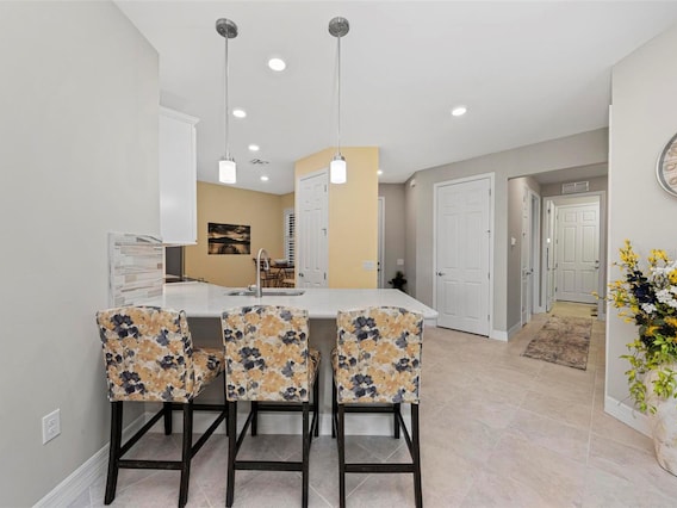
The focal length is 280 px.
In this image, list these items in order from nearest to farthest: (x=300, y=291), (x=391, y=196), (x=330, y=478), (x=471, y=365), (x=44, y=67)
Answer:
(x=44, y=67) < (x=330, y=478) < (x=300, y=291) < (x=471, y=365) < (x=391, y=196)

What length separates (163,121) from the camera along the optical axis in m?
2.22

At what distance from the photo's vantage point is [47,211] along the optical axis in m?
1.26

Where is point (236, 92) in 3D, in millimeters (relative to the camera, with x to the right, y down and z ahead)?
(-914, -1435, 2482)

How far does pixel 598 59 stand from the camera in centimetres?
216

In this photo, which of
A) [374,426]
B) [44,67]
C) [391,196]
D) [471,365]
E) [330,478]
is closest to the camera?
[44,67]

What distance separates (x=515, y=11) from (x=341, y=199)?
7.81ft

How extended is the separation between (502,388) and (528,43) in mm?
2822

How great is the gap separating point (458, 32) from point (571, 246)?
710cm

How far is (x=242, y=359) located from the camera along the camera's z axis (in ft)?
4.61

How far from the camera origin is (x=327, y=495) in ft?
4.89

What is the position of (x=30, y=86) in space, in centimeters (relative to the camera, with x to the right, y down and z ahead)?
(-135, -73, 118)

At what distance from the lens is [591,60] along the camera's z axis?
7.12ft

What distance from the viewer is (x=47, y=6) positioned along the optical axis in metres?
1.25

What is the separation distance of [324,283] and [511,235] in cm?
289

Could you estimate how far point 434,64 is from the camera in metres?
2.16

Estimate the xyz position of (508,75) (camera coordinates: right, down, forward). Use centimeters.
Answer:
(135, -143, 232)

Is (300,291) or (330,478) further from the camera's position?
(300,291)

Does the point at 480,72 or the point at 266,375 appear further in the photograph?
the point at 480,72

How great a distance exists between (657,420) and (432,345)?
2331 mm

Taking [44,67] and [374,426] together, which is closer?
[44,67]

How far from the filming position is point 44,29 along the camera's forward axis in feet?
4.07

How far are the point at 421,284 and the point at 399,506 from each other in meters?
3.86
